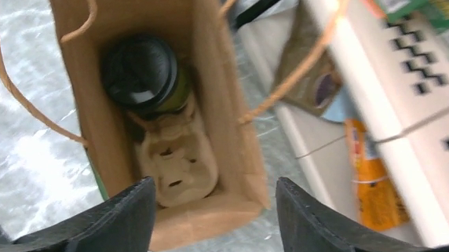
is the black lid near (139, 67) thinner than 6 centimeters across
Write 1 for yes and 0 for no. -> 0
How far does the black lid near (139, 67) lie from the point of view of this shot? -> 13.4 inches
